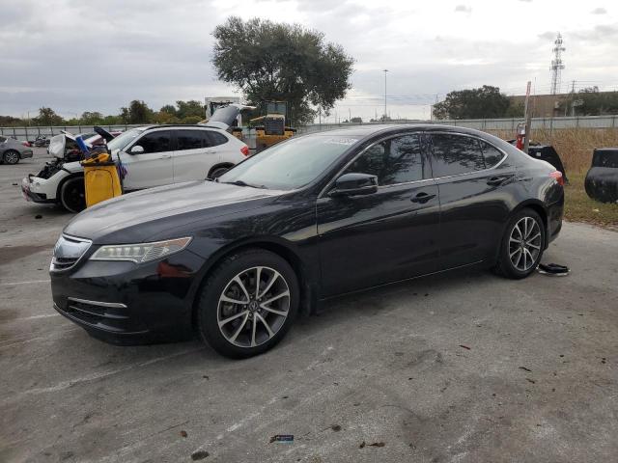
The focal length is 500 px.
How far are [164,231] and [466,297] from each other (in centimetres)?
281

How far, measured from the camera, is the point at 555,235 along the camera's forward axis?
5398mm

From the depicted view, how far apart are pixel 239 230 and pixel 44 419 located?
5.14ft

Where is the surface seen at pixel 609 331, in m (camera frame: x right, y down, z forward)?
(2.29, 0.76, 3.82)

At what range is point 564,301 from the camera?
4.47 meters

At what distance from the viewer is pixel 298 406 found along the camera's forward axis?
2893 mm

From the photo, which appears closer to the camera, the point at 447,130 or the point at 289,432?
the point at 289,432

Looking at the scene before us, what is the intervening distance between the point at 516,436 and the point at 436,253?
77.4 inches

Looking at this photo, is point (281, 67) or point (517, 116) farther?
point (517, 116)

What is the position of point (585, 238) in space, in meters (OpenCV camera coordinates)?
(3.76, 0.10, 6.83)

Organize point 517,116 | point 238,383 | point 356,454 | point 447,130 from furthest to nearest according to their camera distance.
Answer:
point 517,116
point 447,130
point 238,383
point 356,454

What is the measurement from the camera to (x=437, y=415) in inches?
109

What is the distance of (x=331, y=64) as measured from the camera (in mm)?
45719

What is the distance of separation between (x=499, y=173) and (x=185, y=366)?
11.0 ft

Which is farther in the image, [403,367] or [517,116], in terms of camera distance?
[517,116]

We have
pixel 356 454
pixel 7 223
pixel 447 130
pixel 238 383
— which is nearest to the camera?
pixel 356 454

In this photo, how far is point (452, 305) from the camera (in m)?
4.40

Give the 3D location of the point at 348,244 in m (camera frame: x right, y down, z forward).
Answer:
(0.30, 0.10, 3.80)

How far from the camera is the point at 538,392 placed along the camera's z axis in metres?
2.99

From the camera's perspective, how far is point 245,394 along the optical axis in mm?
3020

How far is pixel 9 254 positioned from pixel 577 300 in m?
6.78

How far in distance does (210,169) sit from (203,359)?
7334 mm

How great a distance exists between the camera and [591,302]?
4.44m
